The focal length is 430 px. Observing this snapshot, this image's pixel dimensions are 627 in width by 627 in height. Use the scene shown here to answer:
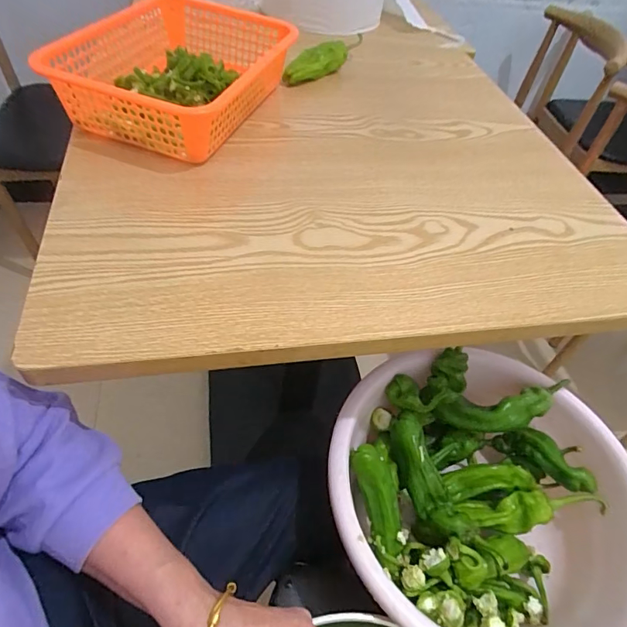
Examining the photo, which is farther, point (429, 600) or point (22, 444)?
point (429, 600)

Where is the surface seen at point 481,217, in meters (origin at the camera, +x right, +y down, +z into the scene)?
(0.177, -0.102, 0.459)

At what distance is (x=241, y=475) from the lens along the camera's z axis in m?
0.52

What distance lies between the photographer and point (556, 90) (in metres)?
1.29

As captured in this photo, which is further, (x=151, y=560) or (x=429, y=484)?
(x=429, y=484)

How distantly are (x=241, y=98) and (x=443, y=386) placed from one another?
407mm

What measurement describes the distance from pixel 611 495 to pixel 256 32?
69.5cm

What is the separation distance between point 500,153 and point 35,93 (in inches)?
43.11

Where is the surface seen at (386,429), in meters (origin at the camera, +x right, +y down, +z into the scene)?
(0.092, 0.145, 0.544)

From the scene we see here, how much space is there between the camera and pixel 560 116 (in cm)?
137.9

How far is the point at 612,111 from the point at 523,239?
739 mm

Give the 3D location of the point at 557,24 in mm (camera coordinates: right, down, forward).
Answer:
(603, -714, 1072)

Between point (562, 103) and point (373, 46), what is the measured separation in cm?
95.0

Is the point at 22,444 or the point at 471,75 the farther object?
the point at 471,75

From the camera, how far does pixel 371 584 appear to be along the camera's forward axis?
395mm

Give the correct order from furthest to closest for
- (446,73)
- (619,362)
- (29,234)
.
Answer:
1. (619,362)
2. (29,234)
3. (446,73)

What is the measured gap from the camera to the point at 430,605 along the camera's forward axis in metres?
0.44

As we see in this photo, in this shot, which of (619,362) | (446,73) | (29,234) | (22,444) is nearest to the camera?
(22,444)

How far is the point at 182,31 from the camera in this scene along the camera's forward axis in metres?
0.60

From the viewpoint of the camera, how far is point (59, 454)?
12.68 inches

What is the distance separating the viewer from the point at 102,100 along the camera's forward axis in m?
0.43

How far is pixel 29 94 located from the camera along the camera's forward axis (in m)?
1.06

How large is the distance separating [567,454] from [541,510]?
8.3cm
